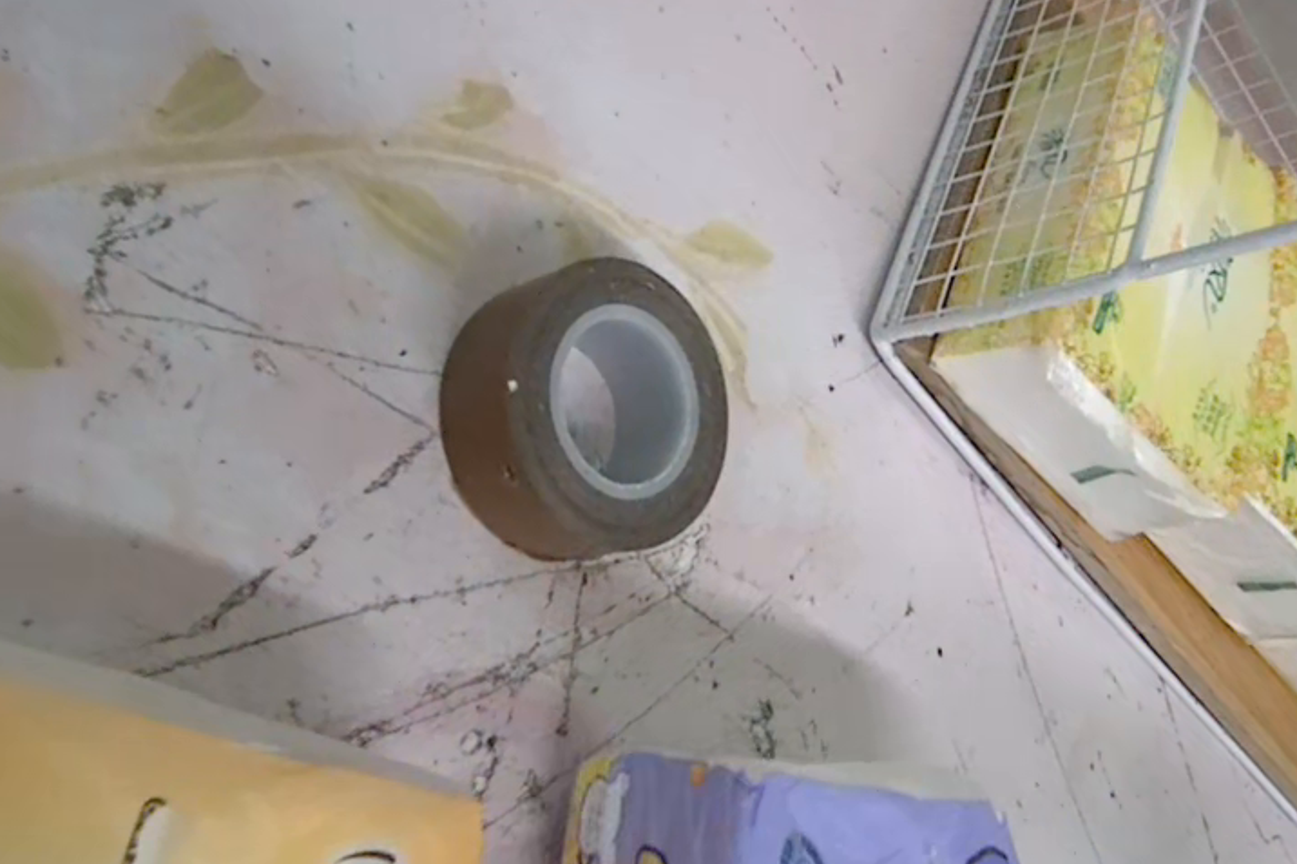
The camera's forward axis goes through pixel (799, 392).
1. Give the 3D coordinates of the tape roll relative to the camera origin, in centimeters, with the axis convention x right, y down, z forward.
(-4.0, -0.3, 24.4)
